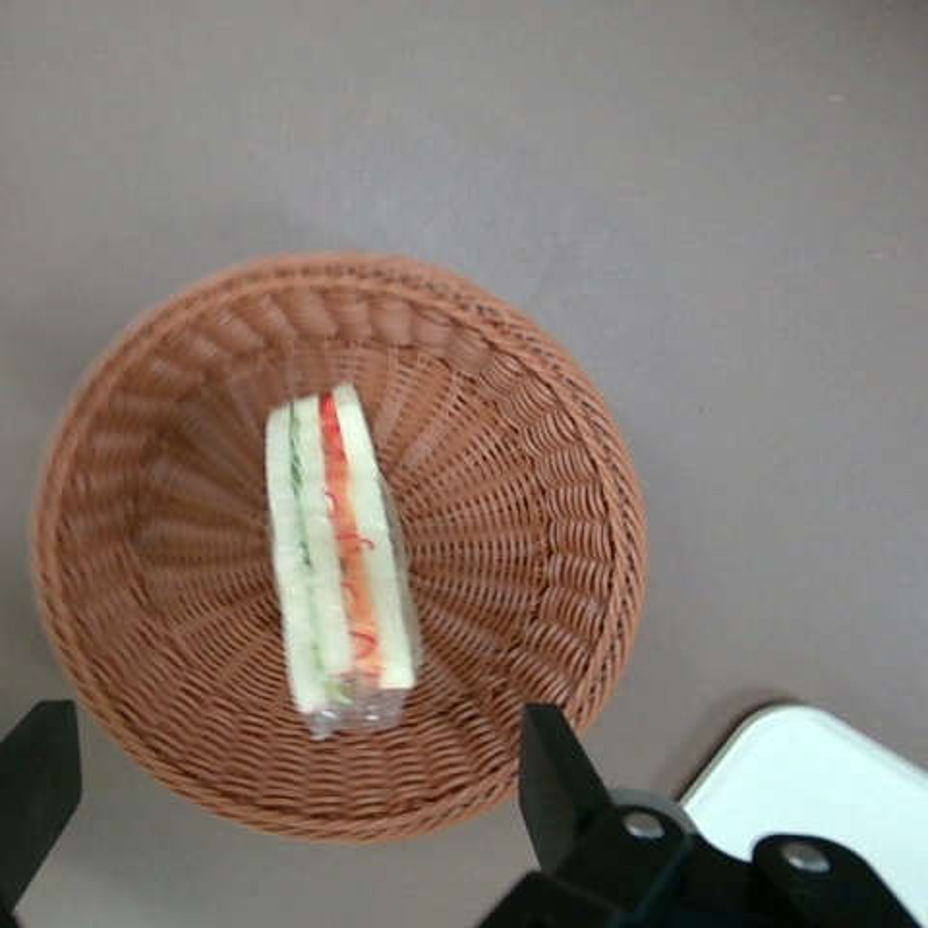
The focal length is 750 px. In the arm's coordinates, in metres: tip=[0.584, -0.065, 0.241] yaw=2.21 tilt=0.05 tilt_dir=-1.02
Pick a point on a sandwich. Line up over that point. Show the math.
Sandwich: pixel (339, 561)
Spot straight below the gripper: (348, 541)
Error right in the picture ~ -0.005 m
Error up in the picture ~ -0.008 m
Picture right, in the arm's axes = (cos(yaw), sin(yaw)) = (cos(2.21), sin(2.21)) = (-0.597, 0.803)
Picture up, in the arm's axes = (-sin(yaw), cos(yaw)) = (-0.803, -0.597)
Move = error right * picture right + error up * picture up = -0.005 * (-0.597, 0.803) + (-0.008) * (-0.803, -0.597) = (0.009, 0.001) m
Target = tip + move = (0.584, -0.065) + (0.009, 0.001) = (0.593, -0.064) m
Length of the move = sqrt(0.009**2 + 0.001**2) = 0.009 m
Lined up before the move (within 0.02 m)? 0.009 < 0.02, so yes
